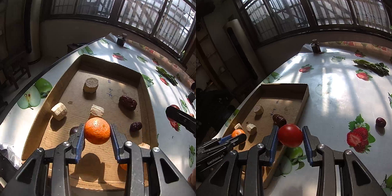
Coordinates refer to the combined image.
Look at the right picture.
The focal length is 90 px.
Looking at this photo, is the red tomato seen at x=290, y=135 farther from the camera than the surface at x=260, y=67? True or false?
Answer: False.
Looking at this photo, is the table seen at x=333, y=96 farther from the camera than the small dark clamp seen at x=315, y=47? True or false?
Answer: False.
Looking at this photo, is the surface at x=365, y=109 farther from the camera than the surface at x=222, y=75? True or false?
Answer: False.
Looking at this photo, is the surface at x=236, y=53 farther from the camera than the surface at x=337, y=174? True or false?
Answer: True.
